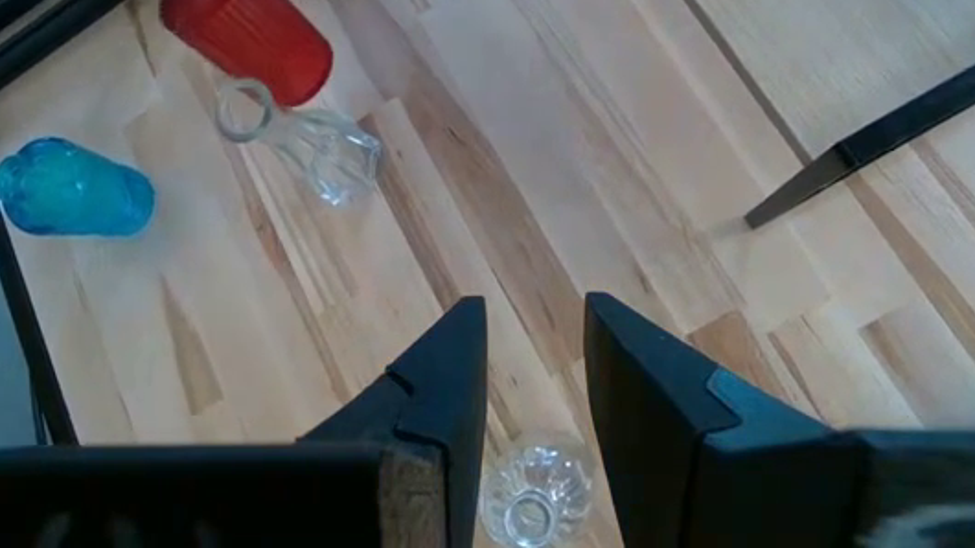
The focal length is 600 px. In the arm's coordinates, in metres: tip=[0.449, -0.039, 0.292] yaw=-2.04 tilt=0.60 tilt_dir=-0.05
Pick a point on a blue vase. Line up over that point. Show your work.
Blue vase: at (68, 192)
Going straight down, the gripper lands at: (617, 327)
Gap right in the image: about -0.366 m
Gap up in the image: about 0.092 m
Image right, in the arm's axes = (cos(yaw), sin(yaw)) = (cos(-2.04), sin(-2.04)) = (-0.452, -0.892)
Image up, in the arm's axes = (-sin(yaw), cos(yaw)) = (0.892, -0.452)
Move = gap right * image right + gap up * image up = -0.366 * (-0.452, -0.892) + 0.092 * (0.892, -0.452) = (0.247, 0.285) m
New position = tip + move = (0.449, -0.039) + (0.247, 0.285) = (0.696, 0.246) m
Distance to move = sqrt(0.247^2 + 0.285^2) = 0.377 m
Lined up already (within 0.02 m)? 0.377 >= 0.02, so no
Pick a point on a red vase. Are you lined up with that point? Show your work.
Red vase: at (229, 11)
Going straight down, the gripper lands at: (617, 327)
Gap right in the image: about -0.188 m
Gap up in the image: about 0.165 m
Image right, in the arm's axes = (cos(yaw), sin(yaw)) = (cos(-2.04), sin(-2.04)) = (-0.452, -0.892)
Image up, in the arm's axes = (-sin(yaw), cos(yaw)) = (0.892, -0.452)
Move = gap right * image right + gap up * image up = -0.188 * (-0.452, -0.892) + 0.165 * (0.892, -0.452) = (0.232, 0.093) m
New position = tip + move = (0.449, -0.039) + (0.232, 0.093) = (0.681, 0.054) m
Distance to move = sqrt(0.232^2 + 0.093^2) = 0.250 m
Lined up (within 0.02 m)? 0.250 >= 0.02, so no
